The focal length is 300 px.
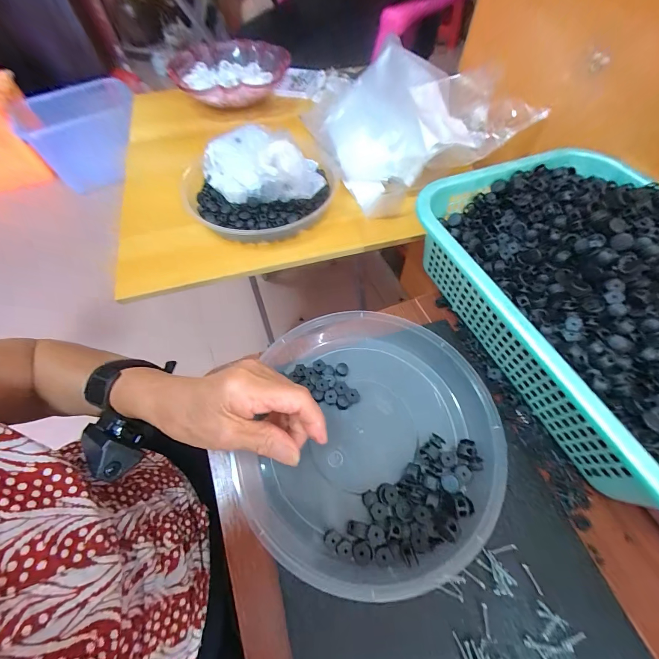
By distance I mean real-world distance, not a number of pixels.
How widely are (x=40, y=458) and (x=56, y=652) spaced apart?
0.119 meters

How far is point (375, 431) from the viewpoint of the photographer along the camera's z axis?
29.8 centimetres

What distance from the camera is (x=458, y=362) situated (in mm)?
298

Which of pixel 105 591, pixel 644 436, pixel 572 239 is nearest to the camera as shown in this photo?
pixel 105 591

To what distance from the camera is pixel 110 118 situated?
1042 mm

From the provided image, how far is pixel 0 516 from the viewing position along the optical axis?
0.624ft

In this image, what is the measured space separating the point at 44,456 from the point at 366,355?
288 mm

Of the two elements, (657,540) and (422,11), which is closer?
(657,540)

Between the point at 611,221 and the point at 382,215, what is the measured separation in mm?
269

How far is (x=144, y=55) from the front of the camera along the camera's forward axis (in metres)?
1.744

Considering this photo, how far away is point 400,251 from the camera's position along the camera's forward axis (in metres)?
1.159

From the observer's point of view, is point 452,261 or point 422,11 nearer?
point 452,261

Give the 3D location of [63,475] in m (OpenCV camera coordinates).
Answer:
(-0.206, 0.113, 0.229)

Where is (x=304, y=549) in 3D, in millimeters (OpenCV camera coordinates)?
(-21, 180, 243)

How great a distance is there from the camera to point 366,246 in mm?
438

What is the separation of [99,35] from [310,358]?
2.754m

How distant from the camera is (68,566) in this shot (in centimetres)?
20.3

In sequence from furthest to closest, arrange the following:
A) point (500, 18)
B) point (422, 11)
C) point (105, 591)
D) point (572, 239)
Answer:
point (422, 11)
point (500, 18)
point (572, 239)
point (105, 591)

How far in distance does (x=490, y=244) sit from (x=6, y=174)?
6.058 feet

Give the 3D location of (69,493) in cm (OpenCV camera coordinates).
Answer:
(-19.9, 12.6, 22.7)

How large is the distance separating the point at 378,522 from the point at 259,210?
0.419 meters

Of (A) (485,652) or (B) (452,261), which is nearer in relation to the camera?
(A) (485,652)

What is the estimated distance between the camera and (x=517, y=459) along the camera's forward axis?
0.282 metres
